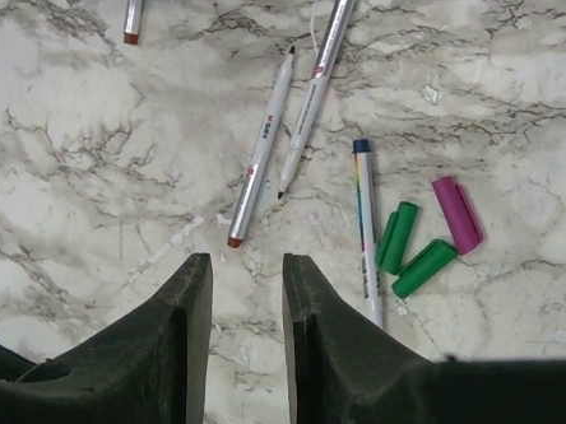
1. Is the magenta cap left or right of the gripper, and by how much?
right by 4.3 inches
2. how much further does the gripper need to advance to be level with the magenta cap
3.4 inches
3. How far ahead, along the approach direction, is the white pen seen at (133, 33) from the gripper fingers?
10.4 inches
